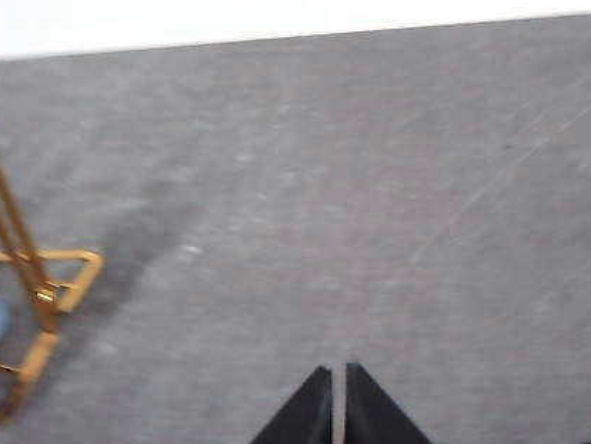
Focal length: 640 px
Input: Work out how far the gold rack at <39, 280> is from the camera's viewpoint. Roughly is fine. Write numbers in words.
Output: thirty-two centimetres
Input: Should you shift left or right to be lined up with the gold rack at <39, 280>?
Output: left
